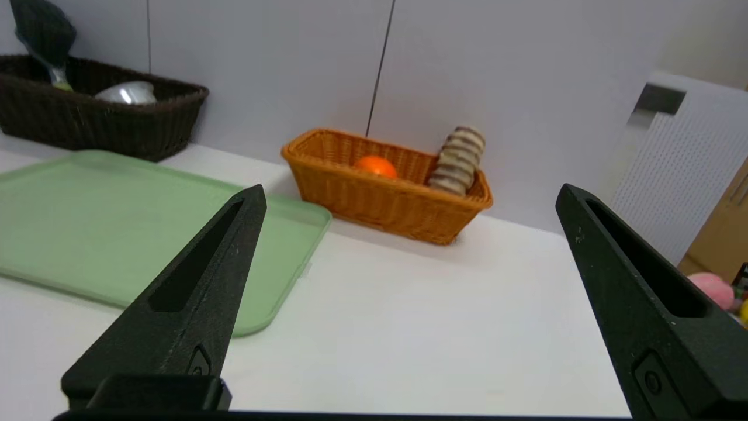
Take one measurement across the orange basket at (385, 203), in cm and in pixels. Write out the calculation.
Actual size ≈ 25.5 cm
Edges: (287, 161), (479, 211)
Size in pixels = √((479 − 287)² + (211 − 161)²) = 198 px
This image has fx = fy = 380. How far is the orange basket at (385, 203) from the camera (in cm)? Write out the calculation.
Depth = focal length × actual size / size in pixels = 380 × 25.5 / 198 = 48.9 cm
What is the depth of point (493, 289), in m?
0.463
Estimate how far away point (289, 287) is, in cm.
37.1
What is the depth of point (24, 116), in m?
0.541
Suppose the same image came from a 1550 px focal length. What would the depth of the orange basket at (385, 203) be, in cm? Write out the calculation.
Depth = focal length × actual size / size in pixels = 1550 × 25.5 / 198 = 199.6 cm
